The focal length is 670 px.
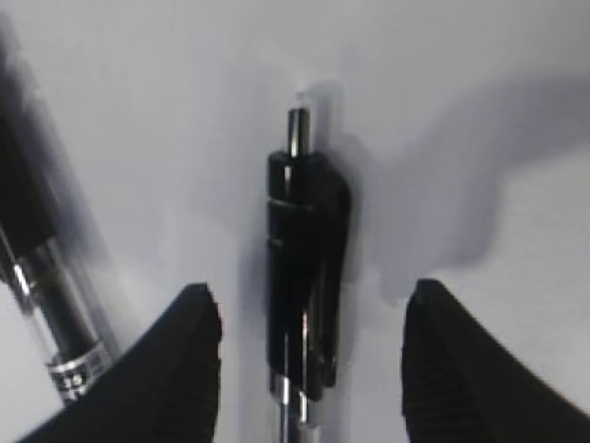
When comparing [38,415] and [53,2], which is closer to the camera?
[53,2]

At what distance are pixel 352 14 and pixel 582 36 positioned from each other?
42mm

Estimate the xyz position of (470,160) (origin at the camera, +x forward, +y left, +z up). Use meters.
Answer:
(0.127, -0.034, 0.012)

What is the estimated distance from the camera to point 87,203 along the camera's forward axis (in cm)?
13.5

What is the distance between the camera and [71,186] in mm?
134

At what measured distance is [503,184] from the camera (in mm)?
128

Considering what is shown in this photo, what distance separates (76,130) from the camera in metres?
0.130

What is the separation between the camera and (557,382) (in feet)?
0.462

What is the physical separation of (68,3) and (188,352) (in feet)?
0.230

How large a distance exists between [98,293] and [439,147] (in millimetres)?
75

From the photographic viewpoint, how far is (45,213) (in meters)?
0.132

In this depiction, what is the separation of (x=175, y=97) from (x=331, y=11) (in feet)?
0.111

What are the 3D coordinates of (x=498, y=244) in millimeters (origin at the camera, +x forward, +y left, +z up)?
(132, -40, -5)

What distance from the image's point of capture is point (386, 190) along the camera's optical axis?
0.425 feet

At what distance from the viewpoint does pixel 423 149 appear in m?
0.126

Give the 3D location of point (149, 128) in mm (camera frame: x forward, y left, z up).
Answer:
(129, 28, 18)

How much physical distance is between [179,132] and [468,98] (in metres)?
0.055

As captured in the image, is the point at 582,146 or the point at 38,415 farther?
the point at 38,415

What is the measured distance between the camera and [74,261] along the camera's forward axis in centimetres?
13.9

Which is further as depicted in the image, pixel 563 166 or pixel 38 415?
pixel 38 415

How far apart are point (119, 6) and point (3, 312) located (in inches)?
2.69
